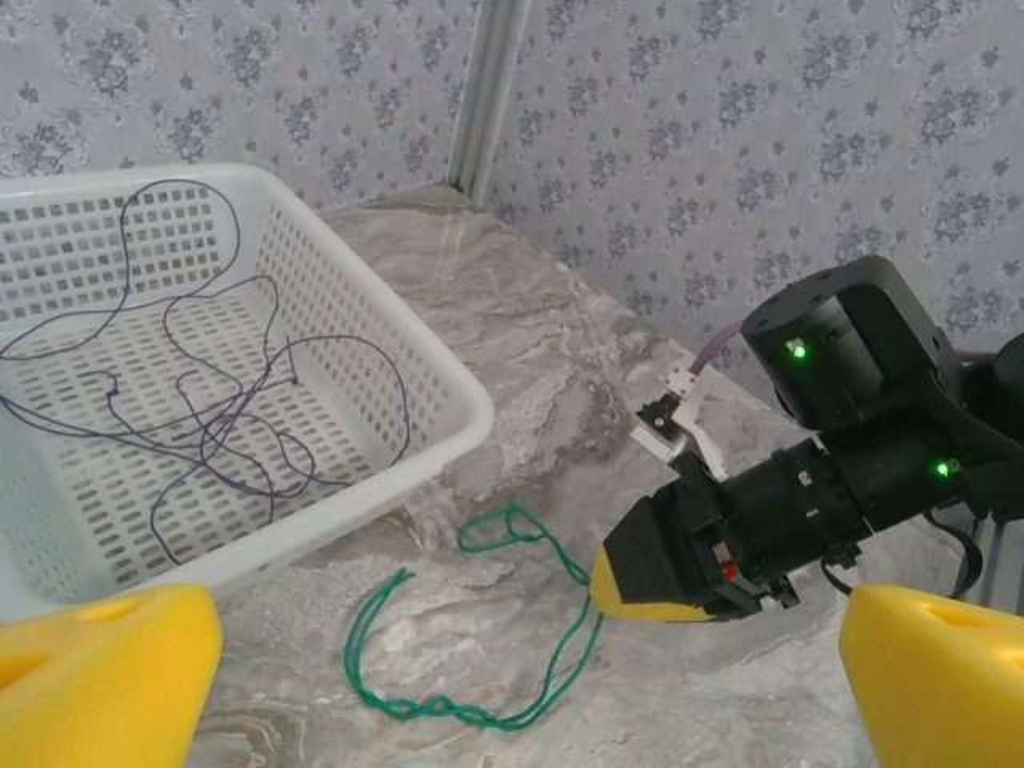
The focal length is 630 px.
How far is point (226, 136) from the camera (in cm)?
58.4
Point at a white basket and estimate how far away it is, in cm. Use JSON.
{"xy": [80, 532], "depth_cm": 37.0}
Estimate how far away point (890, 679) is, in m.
0.08
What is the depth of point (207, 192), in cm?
51.1
